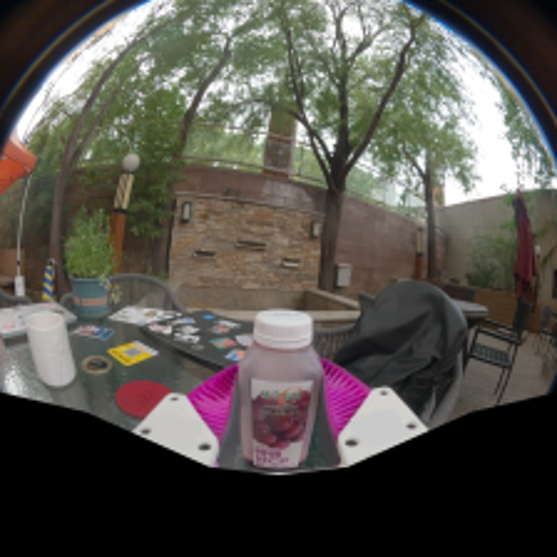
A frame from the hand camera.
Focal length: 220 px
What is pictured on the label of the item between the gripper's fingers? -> The label shows a cluster of round, dark red fruit.
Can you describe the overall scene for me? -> This is an outdoor patio seen through a wide fisheye lens, with trees and walls in the background. A bottle with a pale cap is held in front of a glass table scattered with various items. Dark chairs stand around the patio, and one has a black jacket or cover draped over it.
How far from the camera would you say the tabletop at pixel <150, 349> is? -> 14.7 in.
Give the depth of the point at <185, 262> relative to the camera. -> 116.6 in.
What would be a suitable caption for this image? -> A gripper holds a bottled drink at an outdoor patio table beneath leafy trees.
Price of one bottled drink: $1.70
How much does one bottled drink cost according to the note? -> $1.70
